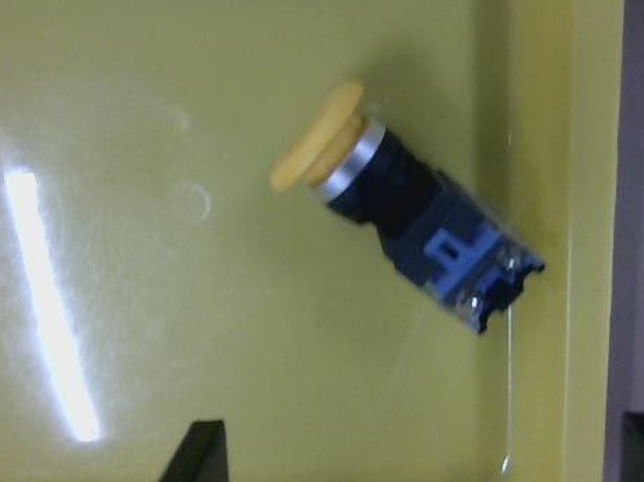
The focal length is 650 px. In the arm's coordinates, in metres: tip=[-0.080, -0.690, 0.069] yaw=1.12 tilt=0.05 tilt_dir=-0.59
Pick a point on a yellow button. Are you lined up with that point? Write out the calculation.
Yellow button: pixel (404, 211)
Going straight down, the gripper lands at: (407, 333)
Offset right in the image ≈ -0.002 m
Offset up in the image ≈ 0.050 m
Image right, in the arm's axes = (cos(yaw), sin(yaw)) = (cos(1.12), sin(1.12)) = (0.436, 0.900)
Image up, in the arm's axes = (-sin(yaw), cos(yaw)) = (-0.900, 0.436)
Move = offset right · image right + offset up · image up = -0.002 · (0.436, 0.900) + 0.050 · (-0.900, 0.436) = (-0.046, 0.020) m
Goal = tip + move = (-0.080, -0.690) + (-0.046, 0.020) = (-0.126, -0.670) m
Length of the move = √((-0.046)² + 0.020²) = 0.050 m
Lined up (within 0.02 m)? 0.050 ≥ 0.02, so no
